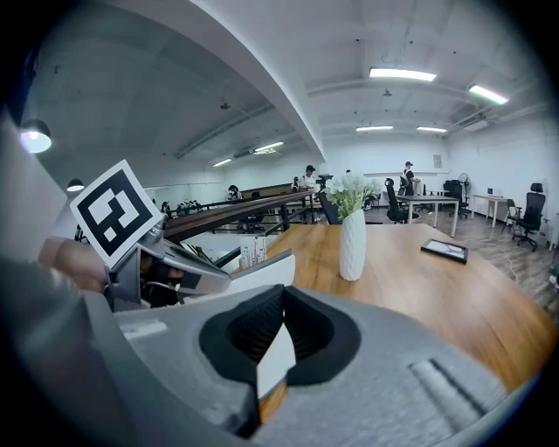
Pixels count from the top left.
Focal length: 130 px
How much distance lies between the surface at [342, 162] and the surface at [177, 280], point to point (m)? 6.002 m
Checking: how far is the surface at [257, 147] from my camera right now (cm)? 504.6 cm
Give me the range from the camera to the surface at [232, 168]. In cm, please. 567.1 cm
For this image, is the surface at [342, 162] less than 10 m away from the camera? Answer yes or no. yes
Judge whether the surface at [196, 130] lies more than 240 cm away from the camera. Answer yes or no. yes
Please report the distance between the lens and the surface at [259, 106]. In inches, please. 111.5 in
